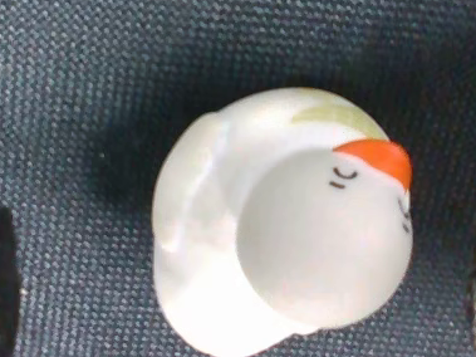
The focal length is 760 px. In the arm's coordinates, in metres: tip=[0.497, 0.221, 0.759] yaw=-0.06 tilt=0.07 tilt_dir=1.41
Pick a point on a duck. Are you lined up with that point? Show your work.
Duck: pixel (281, 231)
Where the gripper would land: (240, 257)
Error right in the picture ≈ 0.007 m
Error up in the picture ≈ 0.008 m
Picture right, in the arm's axes = (cos(yaw), sin(yaw)) = (cos(-0.06), sin(-0.06)) = (0.998, -0.060)
Picture up, in the arm's axes = (-sin(yaw), cos(yaw)) = (0.060, 0.998)
Move = error right · picture right + error up · picture up = 0.007 · (0.998, -0.060) + 0.008 · (0.060, 0.998) = (0.007, 0.008) m
Target = tip + move = (0.497, 0.221) + (0.007, 0.008) = (0.504, 0.229) m
Distance to move = √(0.007² + 0.008²) = 0.011 m
Lined up (within 0.02 m)? 0.011 < 0.02, so yes
